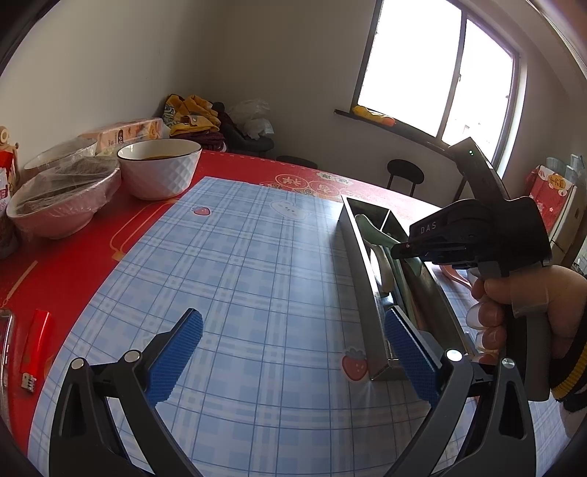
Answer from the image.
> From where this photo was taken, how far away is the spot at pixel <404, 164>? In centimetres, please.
Estimated at 116.5 centimetres.
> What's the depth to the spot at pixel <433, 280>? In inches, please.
About 8.4 inches from the camera.
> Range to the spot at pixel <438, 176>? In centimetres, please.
125.0 centimetres or so.
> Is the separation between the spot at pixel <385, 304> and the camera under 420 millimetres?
Yes
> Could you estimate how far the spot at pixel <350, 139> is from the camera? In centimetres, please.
It's 117.9 centimetres away.
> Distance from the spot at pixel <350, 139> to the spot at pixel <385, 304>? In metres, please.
roughly 1.188 metres
